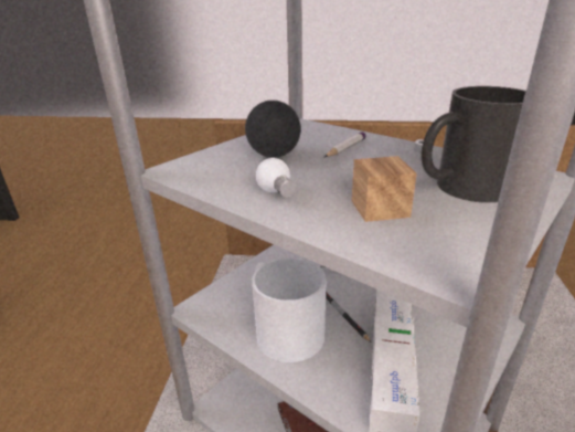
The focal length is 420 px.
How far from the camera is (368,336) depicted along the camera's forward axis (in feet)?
1.712

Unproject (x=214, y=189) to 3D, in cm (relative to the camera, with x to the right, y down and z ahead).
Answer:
(-7.5, -2.7, 44.3)

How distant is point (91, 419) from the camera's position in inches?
61.18

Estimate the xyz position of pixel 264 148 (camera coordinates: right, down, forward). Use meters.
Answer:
(-0.026, -0.077, 0.492)

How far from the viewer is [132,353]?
1841 mm

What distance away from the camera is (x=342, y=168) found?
19.12 inches

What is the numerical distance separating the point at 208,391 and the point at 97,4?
1.957 feet

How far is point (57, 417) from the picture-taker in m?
1.567

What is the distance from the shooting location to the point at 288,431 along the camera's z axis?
2.043 ft

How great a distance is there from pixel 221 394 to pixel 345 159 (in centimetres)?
45.1

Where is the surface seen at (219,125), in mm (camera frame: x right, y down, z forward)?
(-163, -216, 1030)

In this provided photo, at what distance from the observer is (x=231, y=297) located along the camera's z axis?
607 mm

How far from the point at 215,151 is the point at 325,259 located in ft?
0.873

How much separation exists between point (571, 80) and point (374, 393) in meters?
0.327

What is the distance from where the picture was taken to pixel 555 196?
40.9cm

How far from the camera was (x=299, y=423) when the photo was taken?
2.078 feet
